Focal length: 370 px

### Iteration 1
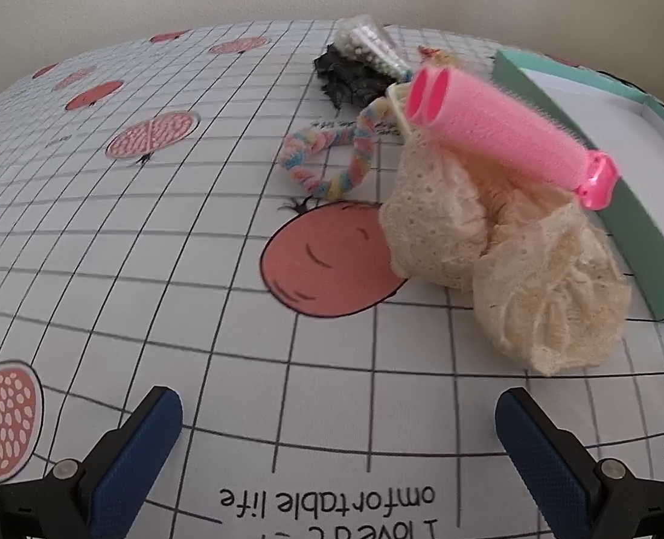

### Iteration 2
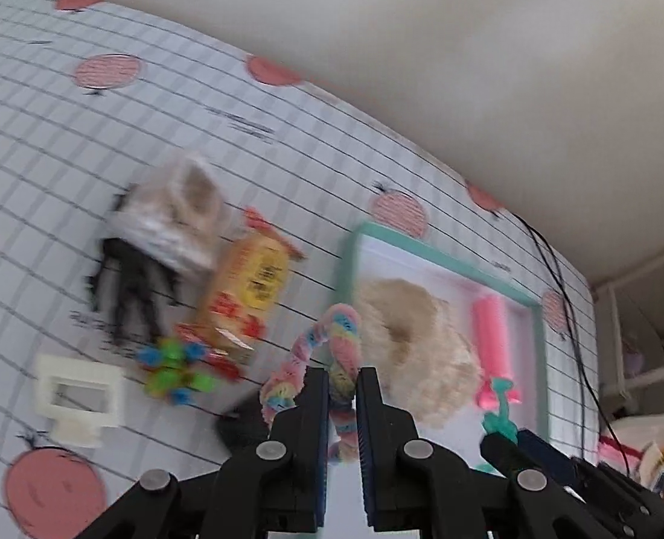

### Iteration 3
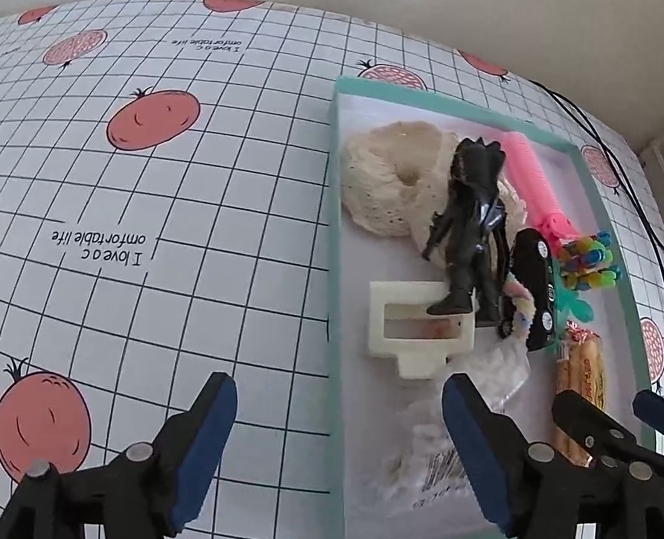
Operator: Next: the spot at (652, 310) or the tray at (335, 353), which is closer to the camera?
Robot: The tray at (335, 353)
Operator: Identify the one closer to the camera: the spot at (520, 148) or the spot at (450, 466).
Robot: The spot at (450, 466)
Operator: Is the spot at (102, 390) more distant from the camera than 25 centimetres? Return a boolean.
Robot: False
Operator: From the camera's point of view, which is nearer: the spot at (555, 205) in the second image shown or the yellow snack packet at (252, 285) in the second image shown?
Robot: The yellow snack packet at (252, 285) in the second image shown
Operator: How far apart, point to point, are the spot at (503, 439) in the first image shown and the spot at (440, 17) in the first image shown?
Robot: 57 centimetres
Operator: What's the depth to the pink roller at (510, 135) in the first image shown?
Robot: 11 centimetres
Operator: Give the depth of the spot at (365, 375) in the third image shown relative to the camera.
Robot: 18 centimetres
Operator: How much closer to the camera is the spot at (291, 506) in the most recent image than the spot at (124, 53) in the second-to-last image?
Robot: 14 centimetres
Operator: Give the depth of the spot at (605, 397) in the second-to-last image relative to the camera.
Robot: 45 centimetres
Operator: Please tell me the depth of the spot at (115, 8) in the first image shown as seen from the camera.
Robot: 45 centimetres
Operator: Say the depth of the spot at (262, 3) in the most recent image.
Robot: 33 centimetres
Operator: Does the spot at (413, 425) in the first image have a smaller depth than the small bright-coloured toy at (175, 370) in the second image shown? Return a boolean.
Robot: True
